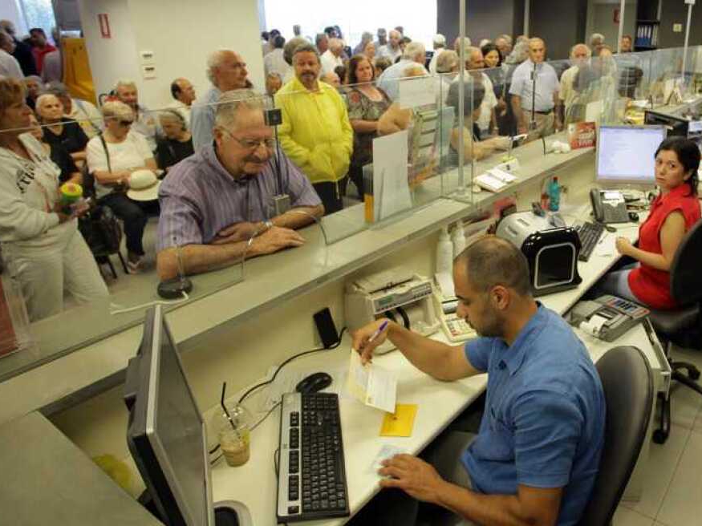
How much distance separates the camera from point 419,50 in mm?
5498

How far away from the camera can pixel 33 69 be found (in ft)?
23.6

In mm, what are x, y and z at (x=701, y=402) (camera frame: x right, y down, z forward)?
(1729, 687, 2617)

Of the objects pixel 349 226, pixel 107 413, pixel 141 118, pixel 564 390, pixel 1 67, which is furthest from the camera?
pixel 1 67

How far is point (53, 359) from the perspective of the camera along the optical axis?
142 cm

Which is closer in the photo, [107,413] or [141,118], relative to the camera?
[107,413]

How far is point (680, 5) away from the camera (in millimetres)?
10006

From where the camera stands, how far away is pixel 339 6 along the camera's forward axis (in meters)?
10.1

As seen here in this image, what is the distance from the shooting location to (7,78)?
2.05m

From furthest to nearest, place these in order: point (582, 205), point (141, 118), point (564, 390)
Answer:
point (582, 205), point (141, 118), point (564, 390)

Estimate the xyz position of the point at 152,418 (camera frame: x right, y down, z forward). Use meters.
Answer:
(-0.28, 0.22, 0.83)

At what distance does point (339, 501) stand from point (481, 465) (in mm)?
426

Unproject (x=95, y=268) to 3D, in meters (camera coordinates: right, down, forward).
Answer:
(-0.92, 0.02, 2.09)

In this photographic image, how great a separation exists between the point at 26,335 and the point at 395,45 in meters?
8.07

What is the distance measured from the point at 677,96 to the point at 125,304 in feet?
18.9

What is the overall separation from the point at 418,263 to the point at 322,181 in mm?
622

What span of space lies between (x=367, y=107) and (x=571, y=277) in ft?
3.63

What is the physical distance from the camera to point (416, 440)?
1.50 metres

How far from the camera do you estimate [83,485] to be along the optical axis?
1.03 metres

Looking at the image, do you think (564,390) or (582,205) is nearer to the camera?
(564,390)

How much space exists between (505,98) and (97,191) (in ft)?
7.80

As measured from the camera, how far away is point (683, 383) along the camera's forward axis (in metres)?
2.62
